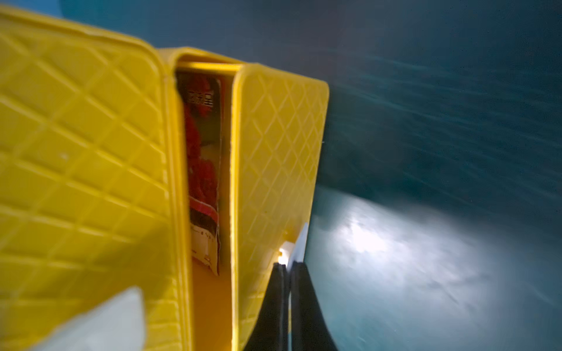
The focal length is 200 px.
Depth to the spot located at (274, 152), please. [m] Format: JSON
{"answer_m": 0.081}
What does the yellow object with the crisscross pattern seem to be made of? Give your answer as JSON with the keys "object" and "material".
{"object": "yellow object with crisscross pattern", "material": "plastic"}
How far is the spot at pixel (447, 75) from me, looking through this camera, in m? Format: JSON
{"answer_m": 0.085}
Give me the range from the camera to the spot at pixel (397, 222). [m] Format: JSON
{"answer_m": 0.109}
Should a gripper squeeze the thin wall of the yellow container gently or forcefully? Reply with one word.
Gently
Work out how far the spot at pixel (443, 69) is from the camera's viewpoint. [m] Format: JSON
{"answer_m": 0.086}
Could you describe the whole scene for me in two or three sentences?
A yellow container with a raised diamond pattern fills the left side of the view, and something with red printing can be seen inside it. It sits against a dark, bluish-green surface with a bright patch of reflected light. Dark gripper tips reach in from the bottom edge near the container's wall.
